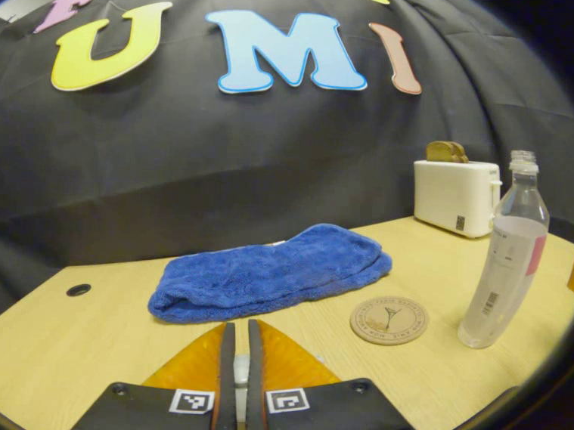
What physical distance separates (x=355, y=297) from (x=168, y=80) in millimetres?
598

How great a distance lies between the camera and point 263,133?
1.649 feet

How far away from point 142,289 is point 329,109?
1.974 ft

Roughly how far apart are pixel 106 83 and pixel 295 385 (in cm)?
65.9

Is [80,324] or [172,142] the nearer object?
[80,324]

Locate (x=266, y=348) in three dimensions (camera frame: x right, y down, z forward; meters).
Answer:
(-0.007, 0.076, 0.103)

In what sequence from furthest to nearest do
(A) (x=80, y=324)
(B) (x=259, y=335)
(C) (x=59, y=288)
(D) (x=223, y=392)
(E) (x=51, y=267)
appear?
(E) (x=51, y=267) > (C) (x=59, y=288) > (A) (x=80, y=324) > (B) (x=259, y=335) > (D) (x=223, y=392)

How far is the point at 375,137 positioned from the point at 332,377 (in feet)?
2.052

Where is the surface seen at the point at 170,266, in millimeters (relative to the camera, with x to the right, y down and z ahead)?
(-211, 109, 397)

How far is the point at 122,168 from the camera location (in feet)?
1.397

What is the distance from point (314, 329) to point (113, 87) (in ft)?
2.151

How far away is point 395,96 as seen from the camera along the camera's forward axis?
575 mm

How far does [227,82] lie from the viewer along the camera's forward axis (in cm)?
45.3

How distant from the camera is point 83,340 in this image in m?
0.195

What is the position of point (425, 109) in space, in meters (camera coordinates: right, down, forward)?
(0.464, -0.374, 0.614)

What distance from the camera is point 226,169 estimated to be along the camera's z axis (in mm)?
497

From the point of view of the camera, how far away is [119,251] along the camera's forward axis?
470 millimetres

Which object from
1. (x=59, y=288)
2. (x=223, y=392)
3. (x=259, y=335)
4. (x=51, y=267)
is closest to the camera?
(x=223, y=392)

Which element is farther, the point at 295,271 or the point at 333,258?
the point at 333,258

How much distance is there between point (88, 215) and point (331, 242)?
54.2cm

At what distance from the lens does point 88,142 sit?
382 mm

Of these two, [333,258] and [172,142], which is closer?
[333,258]

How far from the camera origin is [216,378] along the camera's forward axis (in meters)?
0.073
